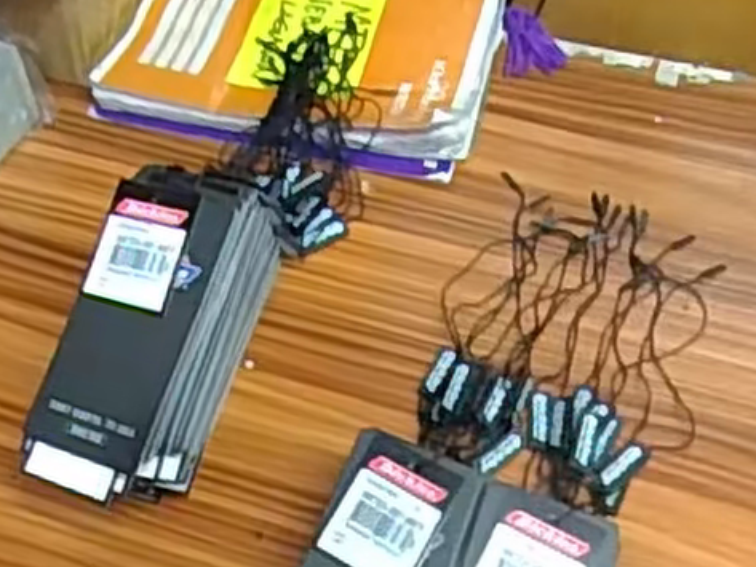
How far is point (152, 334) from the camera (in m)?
0.433
